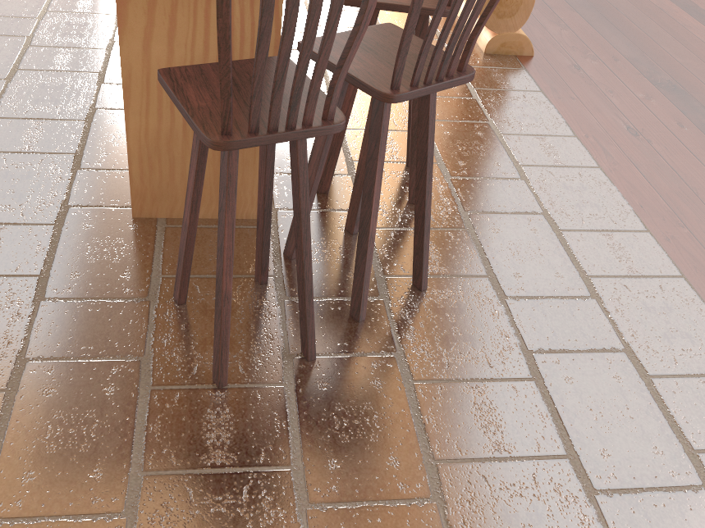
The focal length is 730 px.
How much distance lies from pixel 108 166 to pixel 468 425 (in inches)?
73.4

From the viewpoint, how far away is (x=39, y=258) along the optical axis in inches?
101

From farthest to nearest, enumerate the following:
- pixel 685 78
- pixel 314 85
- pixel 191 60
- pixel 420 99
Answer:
1. pixel 685 78
2. pixel 191 60
3. pixel 420 99
4. pixel 314 85

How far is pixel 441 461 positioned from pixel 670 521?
64 centimetres

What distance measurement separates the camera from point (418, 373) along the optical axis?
7.78 ft

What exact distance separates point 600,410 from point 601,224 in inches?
43.2

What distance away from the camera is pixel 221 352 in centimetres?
215

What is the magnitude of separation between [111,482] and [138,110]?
1.29 m

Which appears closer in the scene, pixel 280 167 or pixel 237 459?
pixel 237 459

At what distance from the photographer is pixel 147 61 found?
7.97 feet

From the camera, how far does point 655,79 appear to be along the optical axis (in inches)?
179

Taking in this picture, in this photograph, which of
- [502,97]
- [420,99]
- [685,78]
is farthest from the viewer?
[685,78]

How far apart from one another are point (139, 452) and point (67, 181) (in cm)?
141

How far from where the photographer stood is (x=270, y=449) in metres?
2.07

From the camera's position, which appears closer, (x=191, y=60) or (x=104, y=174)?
(x=191, y=60)

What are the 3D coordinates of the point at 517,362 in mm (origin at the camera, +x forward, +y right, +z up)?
(2469, 551, -331)

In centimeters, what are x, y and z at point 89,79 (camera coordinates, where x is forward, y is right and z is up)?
(367, -135, 95)

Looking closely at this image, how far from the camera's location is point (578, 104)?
412 cm

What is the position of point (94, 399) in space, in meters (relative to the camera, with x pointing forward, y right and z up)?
(2.13, -0.76, -0.40)

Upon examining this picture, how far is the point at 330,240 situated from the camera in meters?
2.86

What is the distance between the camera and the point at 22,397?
2099 millimetres

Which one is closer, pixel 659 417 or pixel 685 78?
pixel 659 417

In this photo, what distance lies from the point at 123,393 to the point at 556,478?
4.22ft
